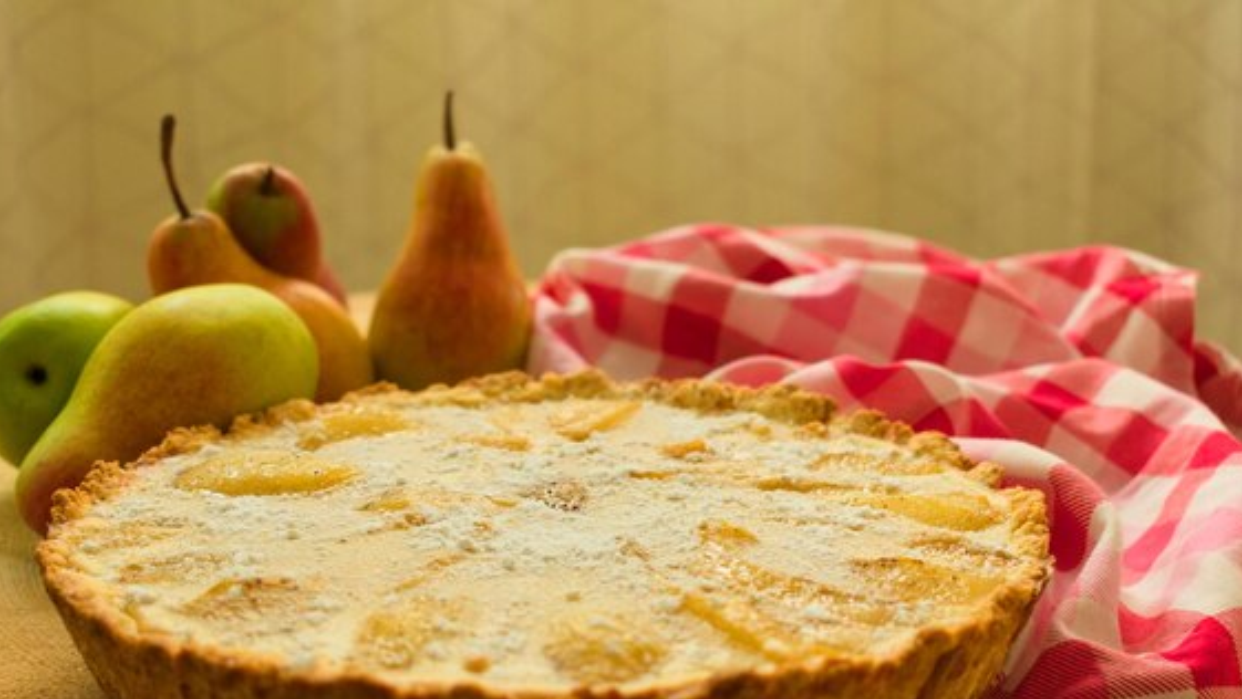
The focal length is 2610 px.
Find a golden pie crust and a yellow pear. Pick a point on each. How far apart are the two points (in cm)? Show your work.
Golden pie crust: pixel (552, 593), depth ≈ 63.8 cm
Yellow pear: pixel (450, 279), depth ≈ 90.0 cm
Difference in the image plane ≈ 10.2 cm
Depth difference = 90.0 - 63.8 = 26.2 cm
Straight-line distance = √(difference in the image plane² + depth difference²) = √(10.2² + 26.2²) = 28.1 cm
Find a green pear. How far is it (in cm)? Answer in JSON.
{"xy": [169, 381], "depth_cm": 78.2}
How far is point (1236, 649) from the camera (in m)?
0.68
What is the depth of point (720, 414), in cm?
79.5
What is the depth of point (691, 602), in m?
0.63
